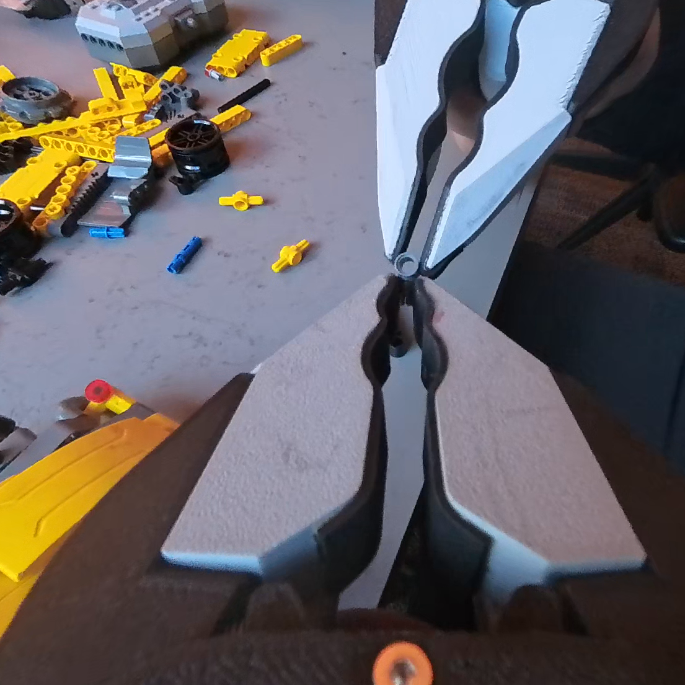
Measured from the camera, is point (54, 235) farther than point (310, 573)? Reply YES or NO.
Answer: YES
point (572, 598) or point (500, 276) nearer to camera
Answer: point (572, 598)
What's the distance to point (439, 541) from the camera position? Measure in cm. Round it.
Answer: 8cm
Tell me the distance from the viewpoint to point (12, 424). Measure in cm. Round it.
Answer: 19cm
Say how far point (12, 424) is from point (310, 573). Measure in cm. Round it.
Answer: 16cm
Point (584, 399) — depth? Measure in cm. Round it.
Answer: 9cm
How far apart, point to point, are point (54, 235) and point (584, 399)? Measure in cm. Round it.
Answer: 28cm
